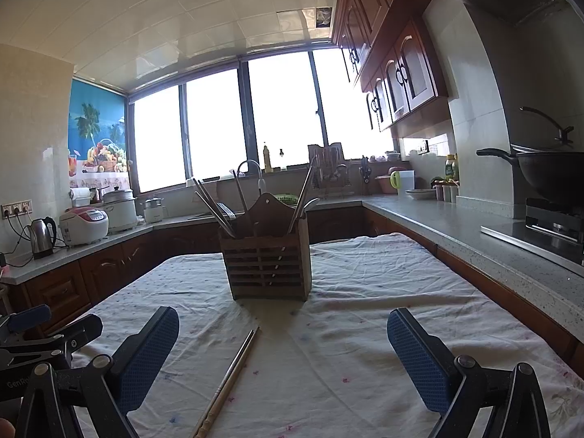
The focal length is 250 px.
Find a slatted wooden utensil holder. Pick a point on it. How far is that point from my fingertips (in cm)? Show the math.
Where the fingertips would meet: at (283, 304), depth ~ 12.9 cm
Slatted wooden utensil holder: at (266, 265), depth ~ 42.3 cm
Ahead = object depth - fingertip depth = 42.3 - 12.9 = 29.4 cm
Right of the fingertips ~ -2.7 cm
Down from the fingertips ~ 1.4 cm
Distance = sqrt(ahead**2 + right**2 + down**2) = sqrt(29.4**2 + (-2.7)**2 + 1.4**2) = 29.6 cm
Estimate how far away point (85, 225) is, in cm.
107.2
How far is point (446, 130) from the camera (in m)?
1.13
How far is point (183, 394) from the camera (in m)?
0.21
